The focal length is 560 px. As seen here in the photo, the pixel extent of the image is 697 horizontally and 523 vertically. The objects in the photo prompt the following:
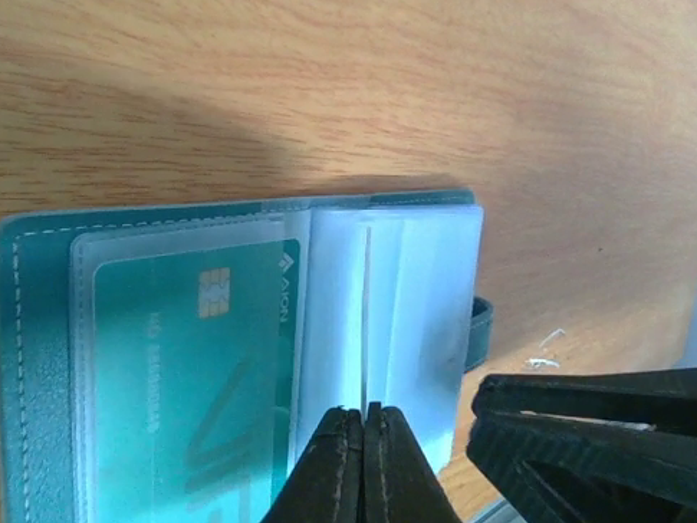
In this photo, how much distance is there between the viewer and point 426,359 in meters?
0.18

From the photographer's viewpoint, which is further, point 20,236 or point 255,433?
point 255,433

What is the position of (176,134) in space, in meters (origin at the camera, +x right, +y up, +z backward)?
(-0.037, 0.028, -0.121)

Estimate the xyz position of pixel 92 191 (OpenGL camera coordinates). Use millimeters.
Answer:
(-51, 14, -111)

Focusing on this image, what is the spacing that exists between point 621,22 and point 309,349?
24.8 cm

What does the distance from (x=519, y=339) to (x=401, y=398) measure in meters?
0.12

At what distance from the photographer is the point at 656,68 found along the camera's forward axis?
336 mm

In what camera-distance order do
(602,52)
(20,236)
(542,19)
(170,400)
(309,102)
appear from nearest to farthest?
1. (20,236)
2. (170,400)
3. (309,102)
4. (542,19)
5. (602,52)

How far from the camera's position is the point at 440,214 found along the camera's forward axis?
170 mm

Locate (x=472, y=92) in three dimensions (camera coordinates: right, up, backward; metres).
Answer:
(0.044, 0.060, -0.198)

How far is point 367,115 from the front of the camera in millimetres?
162

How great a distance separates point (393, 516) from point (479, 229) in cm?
13.4

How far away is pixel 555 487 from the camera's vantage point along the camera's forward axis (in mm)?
164

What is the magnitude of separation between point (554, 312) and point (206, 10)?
240 mm

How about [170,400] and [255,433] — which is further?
[255,433]

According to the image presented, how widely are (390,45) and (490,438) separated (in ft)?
0.38

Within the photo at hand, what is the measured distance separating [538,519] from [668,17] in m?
0.32

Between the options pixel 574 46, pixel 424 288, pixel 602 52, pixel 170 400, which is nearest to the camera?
pixel 170 400

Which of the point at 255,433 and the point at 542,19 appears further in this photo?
the point at 542,19

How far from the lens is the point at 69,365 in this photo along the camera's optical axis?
0.357 feet

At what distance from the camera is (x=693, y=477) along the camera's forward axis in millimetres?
134

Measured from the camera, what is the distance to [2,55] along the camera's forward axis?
0.312ft

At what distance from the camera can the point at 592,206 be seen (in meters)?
0.31
